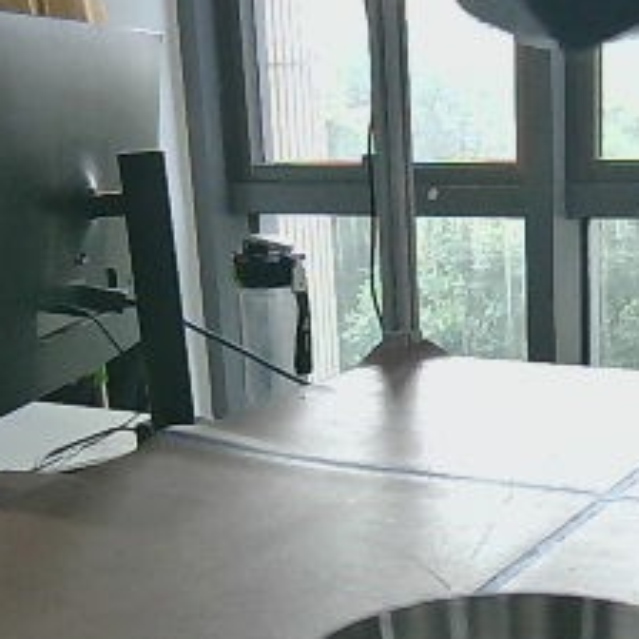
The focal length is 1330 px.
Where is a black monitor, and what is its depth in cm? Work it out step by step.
Location: (38, 232)
Edge pixels: (41, 19), (48, 395)
Apparent span = √((48 - 41)² + (395 - 19)²) = 376 px
True span ≈ 31.3 cm
Depth = focal length × true span / apparent span = 1330 × 31.3 / 376 = 110.7 cm
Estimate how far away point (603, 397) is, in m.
1.215
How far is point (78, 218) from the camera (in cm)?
117.1
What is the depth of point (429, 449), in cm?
106.2
